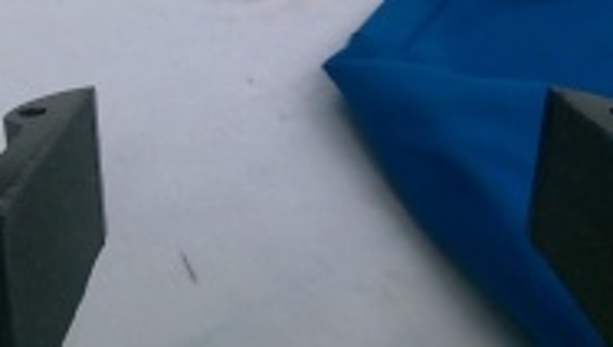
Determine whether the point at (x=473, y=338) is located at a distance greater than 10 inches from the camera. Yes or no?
no
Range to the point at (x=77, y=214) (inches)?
3.7 inches
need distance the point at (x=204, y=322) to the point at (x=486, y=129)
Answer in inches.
2.4 inches
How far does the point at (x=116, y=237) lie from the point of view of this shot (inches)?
5.0 inches
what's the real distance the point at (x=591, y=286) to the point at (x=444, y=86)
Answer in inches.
2.1 inches
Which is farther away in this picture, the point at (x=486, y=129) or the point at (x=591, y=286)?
the point at (x=486, y=129)
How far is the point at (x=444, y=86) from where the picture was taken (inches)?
5.4 inches
